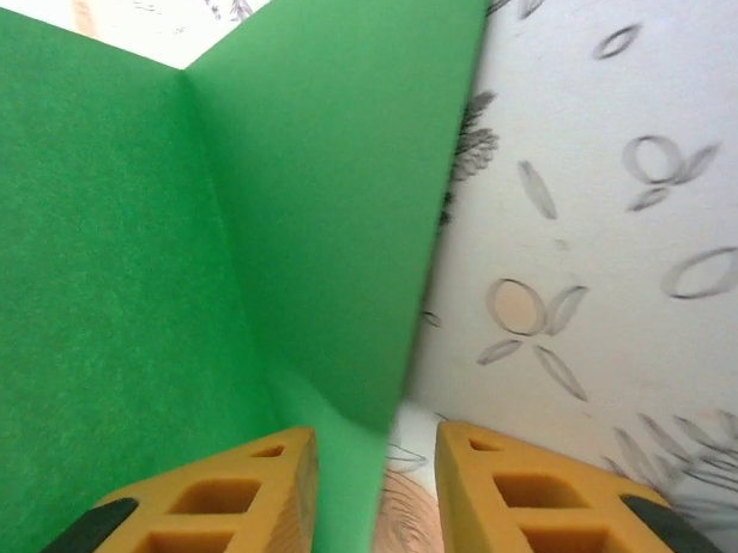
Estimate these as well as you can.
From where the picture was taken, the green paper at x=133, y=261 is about 9.2 cm away.
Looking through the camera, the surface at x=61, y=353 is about 7.6 cm away.
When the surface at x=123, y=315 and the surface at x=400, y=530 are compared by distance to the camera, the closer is the surface at x=123, y=315.
